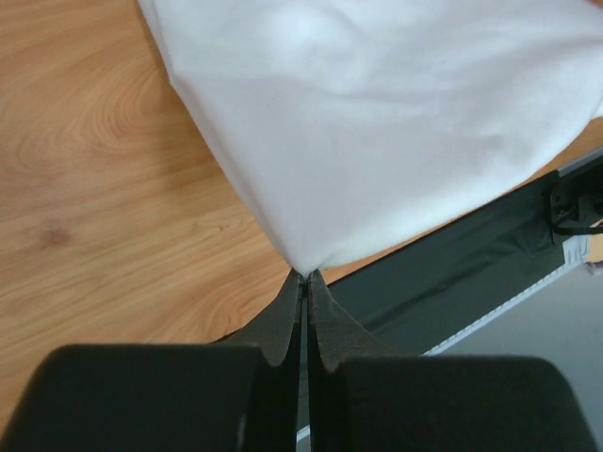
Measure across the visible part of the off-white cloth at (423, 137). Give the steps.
Physical span ~ 19.7 cm
Endpoints: (204, 137), (575, 137)
Span in pixels = 575 - 204 = 371 px
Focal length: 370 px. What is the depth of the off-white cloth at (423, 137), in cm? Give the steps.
Distance = focal length * physical span / span in pixels = 370 * 19.7 / 371 = 19.6 cm
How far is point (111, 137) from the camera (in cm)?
22.0
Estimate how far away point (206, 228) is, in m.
0.26
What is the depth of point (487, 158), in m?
0.18
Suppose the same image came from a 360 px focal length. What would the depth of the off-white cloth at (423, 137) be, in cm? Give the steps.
Distance = focal length * physical span / span in pixels = 360 * 19.7 / 371 = 19.1 cm
